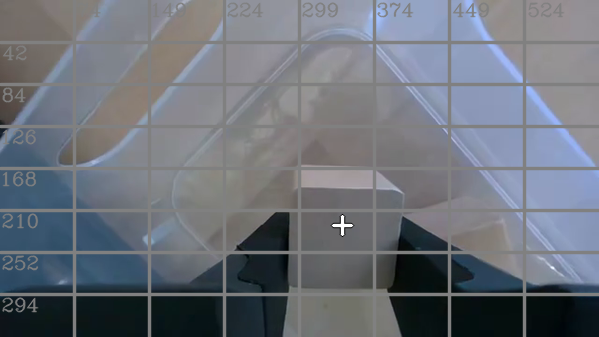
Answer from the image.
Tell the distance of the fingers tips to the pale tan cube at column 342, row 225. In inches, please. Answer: 1.3 inches
